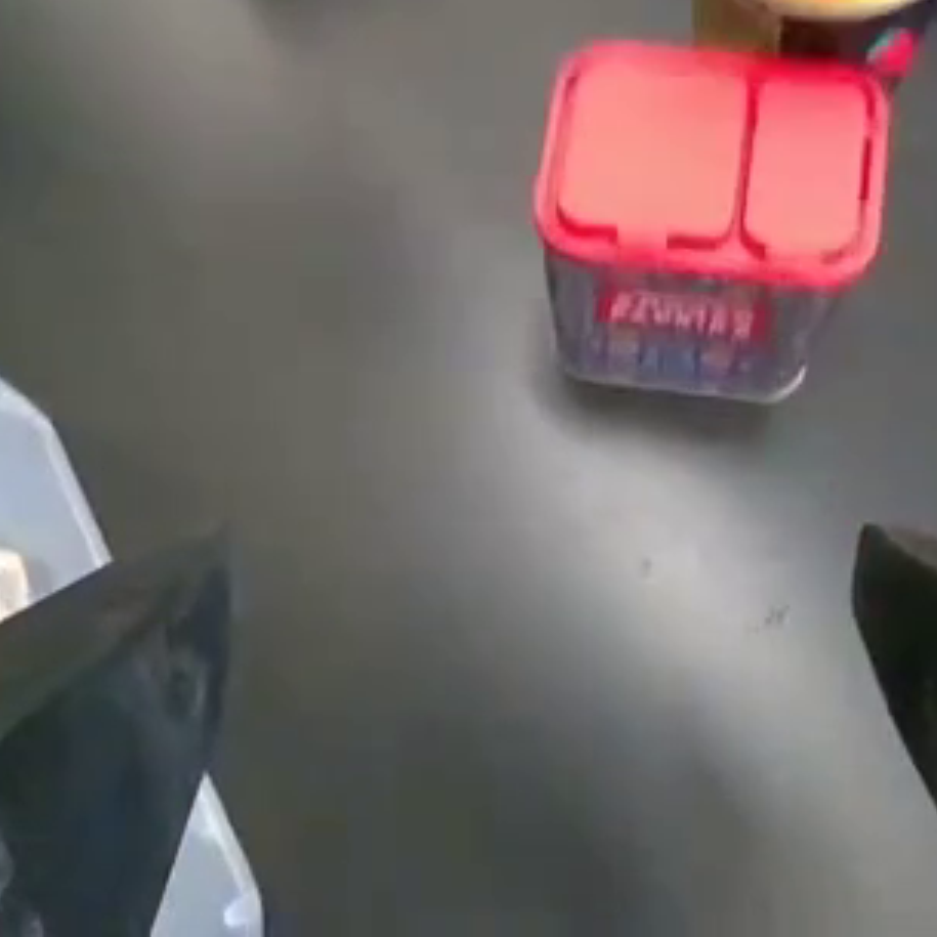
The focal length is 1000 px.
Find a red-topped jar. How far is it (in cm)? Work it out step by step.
Position in the image: (708, 195)
Edges: (535, 203), (877, 241)
Size in the image = sqrt((877 - 535)**2 + (241 - 203)**2) = 344 px
Real size ~ 6.5 cm
Depth = focal length * real size / size in the image = 1000 * 6.5 / 344 = 18.9 cm
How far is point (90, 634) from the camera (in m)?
0.077
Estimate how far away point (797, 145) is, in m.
0.192
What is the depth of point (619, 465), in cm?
26.3
